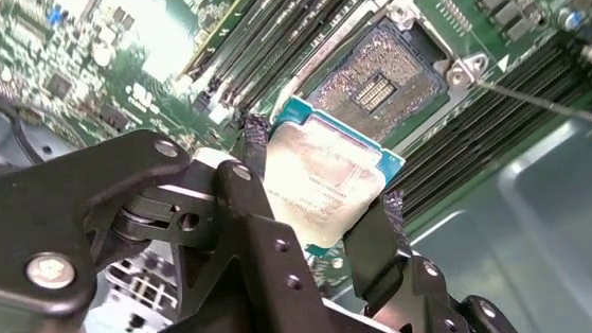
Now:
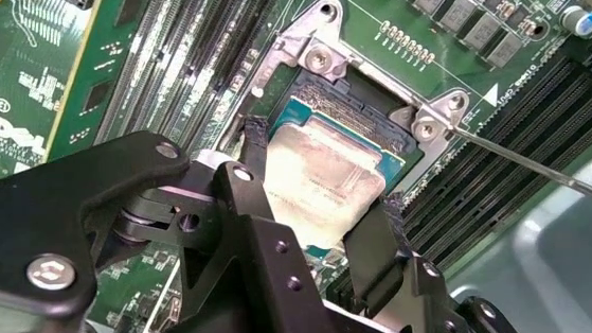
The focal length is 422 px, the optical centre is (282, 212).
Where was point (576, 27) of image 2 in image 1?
[565, 23]
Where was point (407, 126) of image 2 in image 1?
[443, 74]
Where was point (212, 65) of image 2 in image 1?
[323, 3]
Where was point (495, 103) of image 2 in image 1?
[504, 69]
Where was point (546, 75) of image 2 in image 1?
[541, 55]
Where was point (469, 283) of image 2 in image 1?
[463, 209]
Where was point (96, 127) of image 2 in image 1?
[230, 32]
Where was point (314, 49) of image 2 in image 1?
[396, 4]
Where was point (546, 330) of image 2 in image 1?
[516, 231]
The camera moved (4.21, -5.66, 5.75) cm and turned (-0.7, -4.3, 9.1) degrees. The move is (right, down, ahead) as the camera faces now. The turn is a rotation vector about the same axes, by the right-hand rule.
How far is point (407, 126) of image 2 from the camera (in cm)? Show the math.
Same point in image 1: (443, 74)
Lens distortion: small
Without the rotation = (443, 74) rotated by (0.7, 4.3, -9.1) degrees = (456, 37)
Parallax in y = 37 - 126 = -89 px
Pixels from centre = 37 - 212 = -175 px
Depth = (focal length · move down - pixels from centre · move ahead) / parallax = (422 · (-5.66) - (-175) · 5.75) / (-89) = (-2388.52 - (-1006.25)) / (-89) = -1382.27 / (-89) = 15.5 cm
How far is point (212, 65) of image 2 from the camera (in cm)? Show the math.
Same point in image 1: (323, 3)
Lens distortion: small
Without the rotation = (323, 3) rotated by (0.7, 4.3, -9.1) degrees = (321, -11)
Parallax in x = 321 - 212 = 109 px
Pixels from centre = 321 - 282 = 39 px
Depth = (focal length · move right - pixels from centre · move ahead) / parallax = (422 · 4.21 - 39 · 5.75) / 109 = (1776.62 - 224.25) / 109 = 1552.37 / 109 = 14.2 cm
